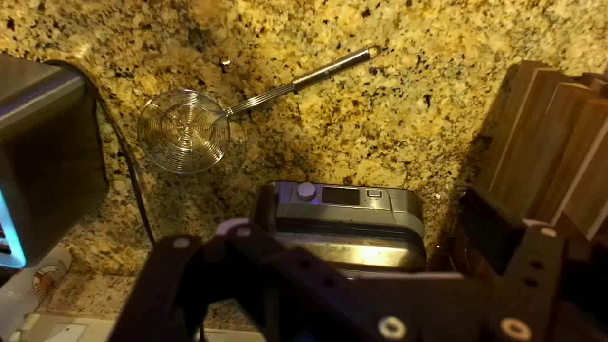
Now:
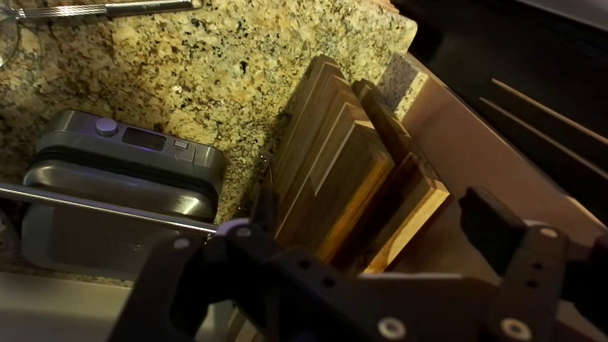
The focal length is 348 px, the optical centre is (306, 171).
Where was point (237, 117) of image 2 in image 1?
[426, 153]
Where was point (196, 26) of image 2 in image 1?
[374, 74]
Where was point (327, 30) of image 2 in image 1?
[524, 31]
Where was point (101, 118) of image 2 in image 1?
[301, 184]
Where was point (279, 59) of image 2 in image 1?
[467, 80]
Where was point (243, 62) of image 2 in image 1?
[426, 96]
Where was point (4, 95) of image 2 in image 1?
[221, 180]
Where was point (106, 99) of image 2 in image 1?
[299, 165]
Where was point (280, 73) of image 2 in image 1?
[471, 95]
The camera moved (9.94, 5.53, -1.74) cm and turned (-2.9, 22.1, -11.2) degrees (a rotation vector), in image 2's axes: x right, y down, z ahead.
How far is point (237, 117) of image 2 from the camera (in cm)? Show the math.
Match in image 1: (426, 153)
Lens distortion: small
Corrected for the turn = (426, 153) rotated by (2.9, -22.1, 11.2) degrees = (291, 146)
Parallax in x = 291 - 237 = 54 px
Pixels from centre = 291 - 306 = -15 px
Depth = (focal length × move right - pixels from centre × move ahead) / parallax = (348 × 9.94 - (-15) × (-1.74)) / 54 = (3459.12 - 26.1) / 54 = 3433.02 / 54 = 63.6 cm
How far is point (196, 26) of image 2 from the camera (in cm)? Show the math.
Match in image 1: (374, 74)
Lens distortion: small
Corrected for the turn = (374, 74) rotated by (2.9, -22.1, 11.2) degrees = (259, 58)
Parallax in x = 259 - 196 = 63 px
Pixels from centre = 259 - 306 = -47 px
Depth = (focal length × move right - pixels from centre × move ahead) / parallax = (348 × 9.94 - (-47) × (-1.74)) / 63 = (3459.12 - 81.78) / 63 = 3377.34 / 63 = 53.6 cm
